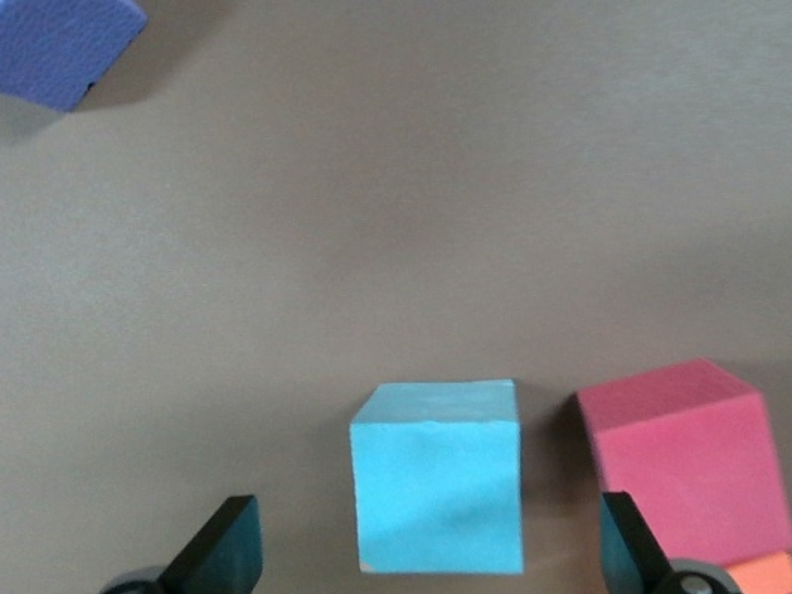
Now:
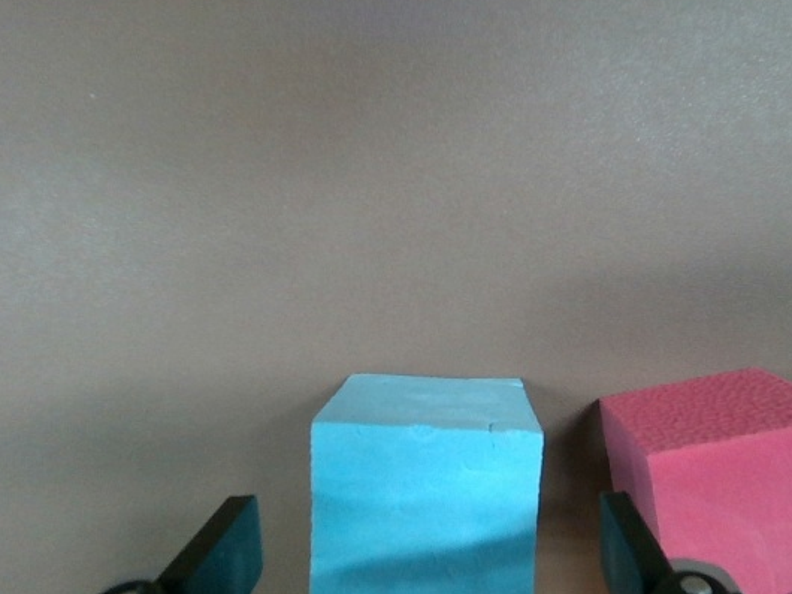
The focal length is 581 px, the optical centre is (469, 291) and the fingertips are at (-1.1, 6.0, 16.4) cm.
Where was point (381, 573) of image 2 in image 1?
[408, 531]
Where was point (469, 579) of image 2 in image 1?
[472, 532]
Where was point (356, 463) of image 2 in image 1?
[384, 452]
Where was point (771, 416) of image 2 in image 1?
[693, 398]
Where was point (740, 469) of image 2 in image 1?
[668, 438]
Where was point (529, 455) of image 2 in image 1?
[509, 439]
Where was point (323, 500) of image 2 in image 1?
[362, 481]
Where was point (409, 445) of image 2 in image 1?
[421, 436]
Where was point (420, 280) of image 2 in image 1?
[430, 307]
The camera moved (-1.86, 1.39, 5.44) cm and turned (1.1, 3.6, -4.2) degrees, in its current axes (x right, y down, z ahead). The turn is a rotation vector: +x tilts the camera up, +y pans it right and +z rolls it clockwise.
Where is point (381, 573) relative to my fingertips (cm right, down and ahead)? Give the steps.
In image 1: (408, 531)
Lens distortion: small
With the camera's turn undone = (408, 531) rotated by (-1.1, -3.6, 4.2) degrees = (352, 540)
Parallax in y = 540 − 573 = -33 px
Pixels from centre = 540 − 291 = 249 px
Depth = (focal length × move down − pixels from centre × move ahead) ÷ parallax = (581 × 1.39 − 249 × 5.44) ÷ (-33) = (807.59 − 1354.56) ÷ (-33) = -546.97 ÷ (-33) = 16.6 cm
Right of the camera = (x − centre x) × depth ÷ focal length = (381 − 469) × 16.6 ÷ 581 = -2.5 cm
Down from the camera = (y − centre y) × depth ÷ focal length = (573 − 291) × 16.6 ÷ 581 = 8.1 cm
From the fingertips = (right, down, depth) − fingertips = (-2.5, 8.1, 16.6) − (-1.1, 6.0, 16.4) = (-1.4, 2.1, 0.2) cm
Would the fingertips close on that exact spot? no
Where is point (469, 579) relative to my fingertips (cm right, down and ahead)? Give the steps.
In image 1: (472, 532)
Lens distortion: small
With the camera's turn undone = (472, 532) rotated by (-1.1, -3.6, 4.2) degrees = (417, 544)
Parallax in x = 417 − 469 = -52 px
Pixels from centre = 417 − 469 = -52 px
Depth = (focal length × move right − pixels from centre × move ahead) ÷ parallax = (581 × (-1.86) − (-52) × 5.44) ÷ (-52) = (-1080.66 − (-282.88)) ÷ (-52) = -797.78 ÷ (-52) = 15.3 cm
Right of the camera = (x − centre x) × depth ÷ focal length = (469 − 469) × 15.3 ÷ 581 = 0.0 cm
Down from the camera = (y − centre y) × depth ÷ focal length = (579 − 291) × 15.3 ÷ 581 = 7.6 cm
From the fingertips = (right, down, depth) − fingertips = (0.0, 7.6, 15.3) − (-1.1, 6.0, 16.4) = (1.1, 1.6, -1.1) cm
Would the fingertips close on that exact spot? maybe
